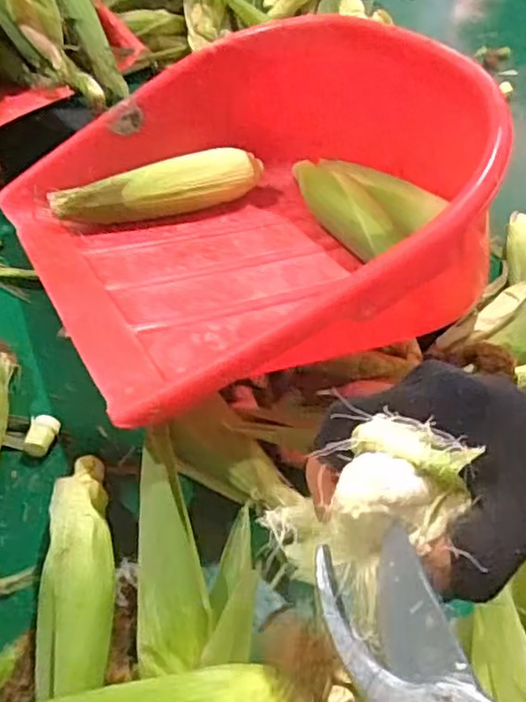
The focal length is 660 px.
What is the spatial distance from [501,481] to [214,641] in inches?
10.97

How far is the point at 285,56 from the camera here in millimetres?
778

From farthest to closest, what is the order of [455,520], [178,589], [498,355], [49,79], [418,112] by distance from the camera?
[49,79] > [418,112] > [498,355] > [178,589] > [455,520]

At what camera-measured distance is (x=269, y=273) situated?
717 mm

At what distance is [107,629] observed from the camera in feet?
1.511

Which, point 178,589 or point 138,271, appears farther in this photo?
point 138,271

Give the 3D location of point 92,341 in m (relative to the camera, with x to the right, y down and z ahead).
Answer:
(-0.148, -0.011, 0.583)

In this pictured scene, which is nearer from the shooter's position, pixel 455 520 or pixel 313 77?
pixel 455 520

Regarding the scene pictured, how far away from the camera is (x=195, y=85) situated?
791 millimetres

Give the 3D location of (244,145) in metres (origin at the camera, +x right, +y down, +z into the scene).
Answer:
(-0.025, -0.279, 0.874)

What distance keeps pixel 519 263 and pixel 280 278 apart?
29.6cm

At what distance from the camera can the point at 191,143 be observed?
826 mm

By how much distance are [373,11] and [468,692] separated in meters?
1.418

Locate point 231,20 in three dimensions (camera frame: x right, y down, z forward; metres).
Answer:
(-0.057, -0.588, 1.126)

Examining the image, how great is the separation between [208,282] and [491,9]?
1349 millimetres

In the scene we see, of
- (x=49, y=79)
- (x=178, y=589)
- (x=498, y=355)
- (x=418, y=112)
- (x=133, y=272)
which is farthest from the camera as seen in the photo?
(x=49, y=79)

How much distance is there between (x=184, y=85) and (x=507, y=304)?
0.459 m

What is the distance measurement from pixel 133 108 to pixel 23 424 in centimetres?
40.2

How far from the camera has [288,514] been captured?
290mm

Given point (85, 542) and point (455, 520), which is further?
point (85, 542)

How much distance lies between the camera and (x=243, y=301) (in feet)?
2.189

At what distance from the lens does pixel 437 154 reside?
2.532 ft

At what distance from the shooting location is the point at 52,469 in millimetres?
585
